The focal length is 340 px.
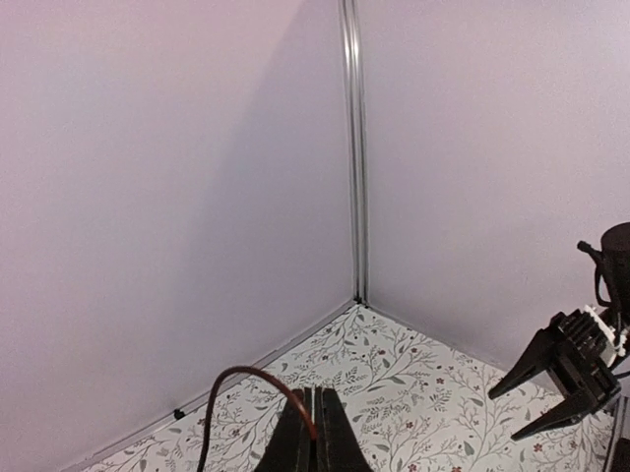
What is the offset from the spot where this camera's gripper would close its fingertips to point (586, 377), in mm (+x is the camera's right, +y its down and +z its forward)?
(235, 73, 108)

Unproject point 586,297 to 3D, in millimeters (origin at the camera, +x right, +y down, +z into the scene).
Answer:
(514, 124, 475)

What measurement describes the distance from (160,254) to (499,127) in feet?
2.051

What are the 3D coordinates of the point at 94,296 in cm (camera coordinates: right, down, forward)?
(-33.9, 10.1, 44.1)

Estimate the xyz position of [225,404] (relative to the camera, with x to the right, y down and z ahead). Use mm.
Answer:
(-172, 348, 598)

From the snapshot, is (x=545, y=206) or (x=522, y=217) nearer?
(x=545, y=206)

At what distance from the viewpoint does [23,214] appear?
342 millimetres

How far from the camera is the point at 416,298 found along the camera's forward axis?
79.5cm

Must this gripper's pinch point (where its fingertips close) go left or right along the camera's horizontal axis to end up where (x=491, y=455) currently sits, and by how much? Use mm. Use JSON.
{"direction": "right", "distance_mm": 307}

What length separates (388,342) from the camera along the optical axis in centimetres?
73.1

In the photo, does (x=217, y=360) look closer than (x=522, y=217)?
No

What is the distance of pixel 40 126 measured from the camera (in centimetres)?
33.2

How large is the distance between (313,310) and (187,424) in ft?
1.332

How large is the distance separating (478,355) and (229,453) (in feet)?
1.887

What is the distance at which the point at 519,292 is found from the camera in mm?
586

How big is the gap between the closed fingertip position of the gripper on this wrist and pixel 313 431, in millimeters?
24

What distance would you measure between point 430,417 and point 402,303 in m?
0.347

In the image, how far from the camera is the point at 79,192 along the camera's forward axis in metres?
0.396

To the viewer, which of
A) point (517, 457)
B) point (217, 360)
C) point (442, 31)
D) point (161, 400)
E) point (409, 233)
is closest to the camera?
point (517, 457)

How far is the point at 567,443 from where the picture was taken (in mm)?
398

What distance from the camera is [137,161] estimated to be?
17.62 inches

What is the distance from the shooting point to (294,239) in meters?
0.714

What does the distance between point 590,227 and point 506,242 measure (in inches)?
6.81

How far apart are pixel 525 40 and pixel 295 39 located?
1.391 feet

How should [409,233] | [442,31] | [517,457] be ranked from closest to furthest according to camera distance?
[517,457], [442,31], [409,233]

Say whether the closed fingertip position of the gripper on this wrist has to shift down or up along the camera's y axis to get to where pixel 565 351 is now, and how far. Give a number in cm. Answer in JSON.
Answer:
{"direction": "down", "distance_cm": 5.5}

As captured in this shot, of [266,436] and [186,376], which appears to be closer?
[266,436]
